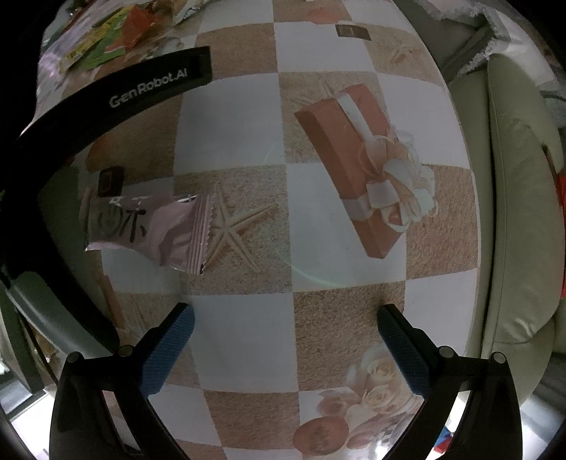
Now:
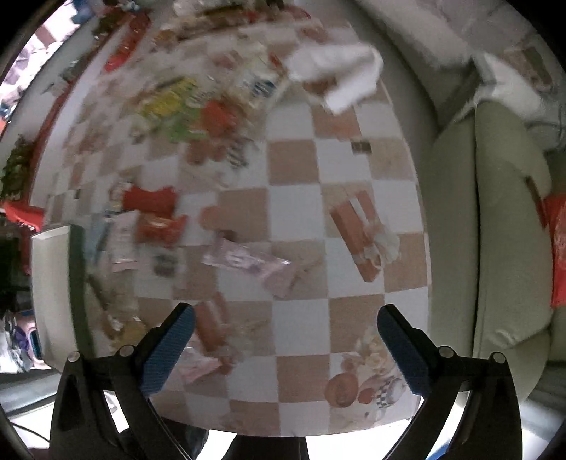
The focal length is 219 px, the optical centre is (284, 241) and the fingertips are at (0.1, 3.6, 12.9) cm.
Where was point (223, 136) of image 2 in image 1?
[141, 44]
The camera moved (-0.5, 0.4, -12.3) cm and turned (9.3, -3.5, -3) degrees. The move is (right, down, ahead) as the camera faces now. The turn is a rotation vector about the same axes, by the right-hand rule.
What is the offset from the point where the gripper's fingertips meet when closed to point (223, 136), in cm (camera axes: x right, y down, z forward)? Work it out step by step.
Same point in image 1: (141, 44)
Lens distortion: too large to triangulate
Depth ~ 29.1 cm
Right of the camera ~ -9.3 cm
Down from the camera ~ -15.8 cm
Offset = (right, down, depth) - fingertips = (-9.3, -15.8, 29.1) - (0.1, 3.6, 12.9) = (-9.4, -19.4, 16.2) cm
Between the fingers? no
